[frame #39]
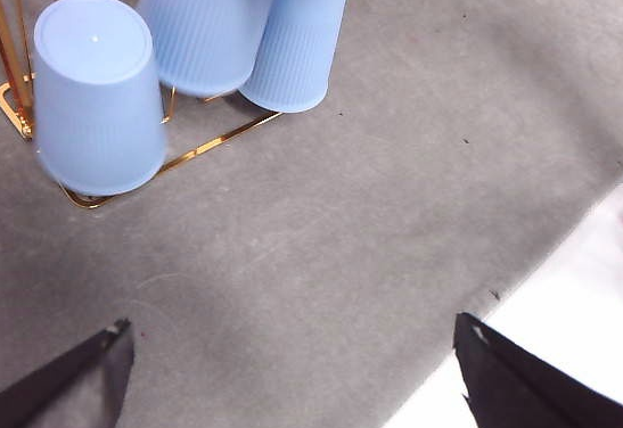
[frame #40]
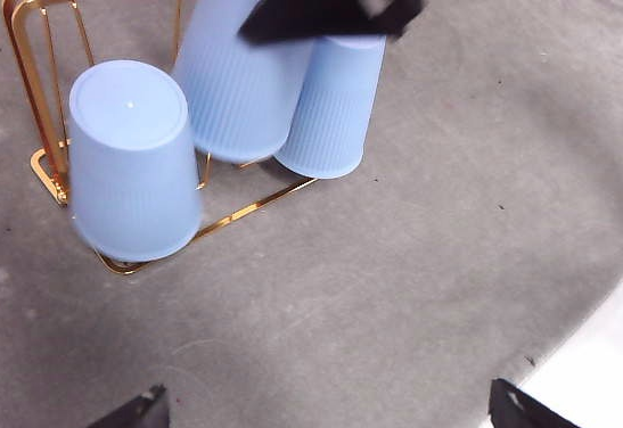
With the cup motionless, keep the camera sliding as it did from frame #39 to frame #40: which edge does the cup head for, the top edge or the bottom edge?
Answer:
the bottom edge
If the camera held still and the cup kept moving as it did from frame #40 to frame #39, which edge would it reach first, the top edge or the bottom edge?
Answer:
the top edge
